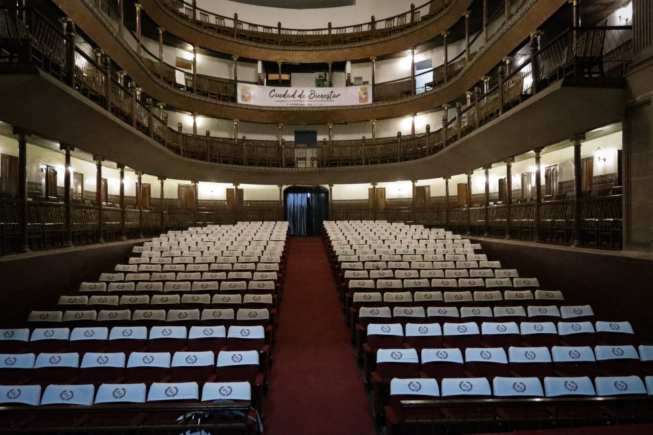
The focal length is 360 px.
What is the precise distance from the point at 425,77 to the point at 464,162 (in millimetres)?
8970

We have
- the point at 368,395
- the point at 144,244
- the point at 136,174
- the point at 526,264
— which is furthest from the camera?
the point at 136,174

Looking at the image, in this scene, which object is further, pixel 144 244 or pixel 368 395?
pixel 144 244

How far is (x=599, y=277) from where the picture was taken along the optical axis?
6387 millimetres

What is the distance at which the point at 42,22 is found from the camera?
862 centimetres

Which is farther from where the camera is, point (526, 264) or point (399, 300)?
point (526, 264)

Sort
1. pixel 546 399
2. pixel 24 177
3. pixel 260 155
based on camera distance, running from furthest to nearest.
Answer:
pixel 260 155
pixel 24 177
pixel 546 399

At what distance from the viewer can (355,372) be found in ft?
15.9

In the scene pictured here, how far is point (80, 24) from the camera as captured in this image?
34.4ft

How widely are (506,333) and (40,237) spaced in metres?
8.77

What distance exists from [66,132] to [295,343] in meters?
7.11

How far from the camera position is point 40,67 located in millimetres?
5898

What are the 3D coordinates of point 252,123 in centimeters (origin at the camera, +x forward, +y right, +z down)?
(2277, -472, -596)

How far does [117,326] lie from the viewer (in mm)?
5074

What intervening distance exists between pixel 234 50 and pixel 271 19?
15.3 feet

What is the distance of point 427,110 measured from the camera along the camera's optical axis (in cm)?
1909

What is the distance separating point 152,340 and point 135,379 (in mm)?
747

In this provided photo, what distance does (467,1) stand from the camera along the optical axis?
53.1 feet

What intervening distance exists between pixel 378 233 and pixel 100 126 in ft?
30.3

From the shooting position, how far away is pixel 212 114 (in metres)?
19.6

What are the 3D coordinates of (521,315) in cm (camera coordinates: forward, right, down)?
(555, 301, 151)

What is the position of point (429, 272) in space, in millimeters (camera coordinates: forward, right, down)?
(7781, 2221, 1188)

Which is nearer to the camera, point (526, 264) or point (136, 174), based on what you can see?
point (526, 264)
